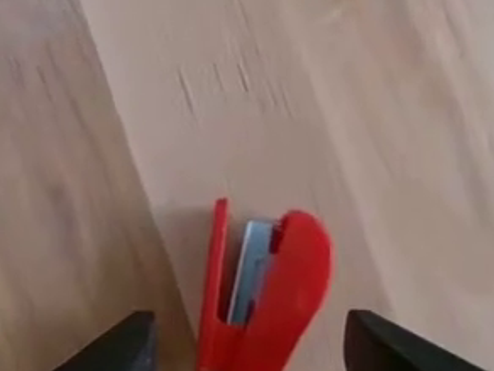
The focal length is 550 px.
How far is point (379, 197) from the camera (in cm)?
12.0
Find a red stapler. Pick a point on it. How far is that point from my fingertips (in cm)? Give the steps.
Where the fingertips would meet: pixel (260, 332), depth ≈ 10.9 cm
Red stapler: pixel (254, 322), depth ≈ 10.0 cm
Ahead = object depth − fingertip depth = 10.0 − 10.9 = -0.9 cm
Right of the fingertips ≈ -0.2 cm
Down from the fingertips ≈ -0.3 cm
Total distance = √(ahead² + right² + down²) = √((-0.9)² + (-0.2)² + (-0.3)²) = 1.0 cm
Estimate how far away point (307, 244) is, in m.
0.10
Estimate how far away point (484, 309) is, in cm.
12.0
